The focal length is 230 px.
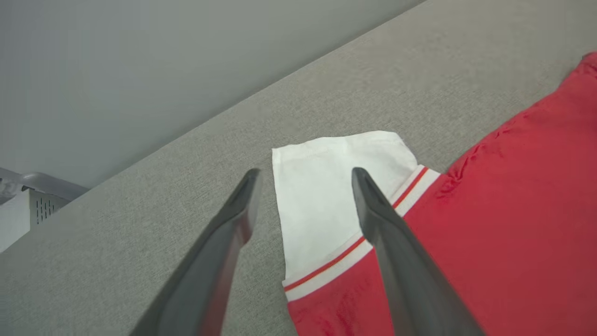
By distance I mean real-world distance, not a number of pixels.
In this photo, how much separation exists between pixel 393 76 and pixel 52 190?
738 millimetres

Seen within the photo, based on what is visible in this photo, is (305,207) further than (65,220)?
No

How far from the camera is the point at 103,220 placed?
24.5 cm

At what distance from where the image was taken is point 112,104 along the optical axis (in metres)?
0.41

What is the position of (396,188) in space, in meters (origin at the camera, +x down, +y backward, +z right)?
(0.025, -0.200, 0.086)

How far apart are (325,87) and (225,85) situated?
29.2 cm

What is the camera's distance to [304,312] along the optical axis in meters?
0.17

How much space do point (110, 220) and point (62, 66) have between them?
272 millimetres

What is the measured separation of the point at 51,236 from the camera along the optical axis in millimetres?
249

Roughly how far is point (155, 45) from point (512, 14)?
21.38 inches

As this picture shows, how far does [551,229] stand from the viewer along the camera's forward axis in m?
0.18

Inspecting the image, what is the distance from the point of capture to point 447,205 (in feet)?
0.64

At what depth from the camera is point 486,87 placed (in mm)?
250

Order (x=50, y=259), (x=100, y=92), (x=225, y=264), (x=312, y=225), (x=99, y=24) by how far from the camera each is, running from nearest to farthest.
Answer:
1. (x=225, y=264)
2. (x=312, y=225)
3. (x=50, y=259)
4. (x=99, y=24)
5. (x=100, y=92)

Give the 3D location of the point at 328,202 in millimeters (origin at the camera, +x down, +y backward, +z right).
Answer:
(39, -208, 27)

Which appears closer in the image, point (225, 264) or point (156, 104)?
point (225, 264)

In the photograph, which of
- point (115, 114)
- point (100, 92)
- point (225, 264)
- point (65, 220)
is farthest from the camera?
point (115, 114)

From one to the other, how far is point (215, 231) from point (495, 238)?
8.75 inches

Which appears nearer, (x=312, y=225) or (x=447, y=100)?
(x=312, y=225)

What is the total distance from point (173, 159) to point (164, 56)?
22.9 centimetres

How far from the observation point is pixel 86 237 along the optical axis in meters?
0.24

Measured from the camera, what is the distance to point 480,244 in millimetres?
182

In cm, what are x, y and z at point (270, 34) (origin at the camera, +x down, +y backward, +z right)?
(-24.5, -44.5, -5.5)
